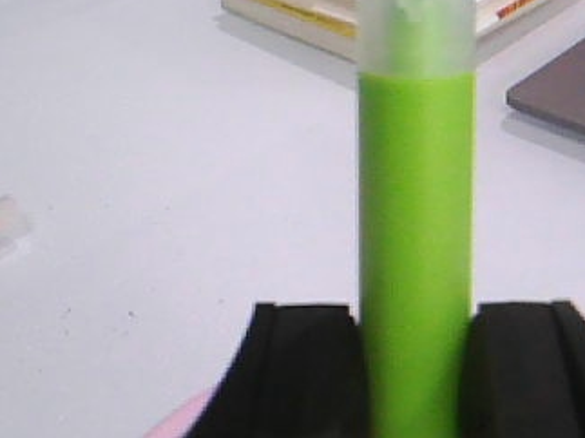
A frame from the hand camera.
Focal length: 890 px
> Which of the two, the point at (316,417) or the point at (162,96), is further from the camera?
the point at (162,96)
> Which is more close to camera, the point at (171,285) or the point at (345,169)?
the point at (171,285)
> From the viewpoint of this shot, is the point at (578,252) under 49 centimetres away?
yes
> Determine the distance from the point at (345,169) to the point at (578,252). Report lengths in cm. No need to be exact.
~12 centimetres
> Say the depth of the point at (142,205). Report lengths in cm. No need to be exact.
~40 centimetres
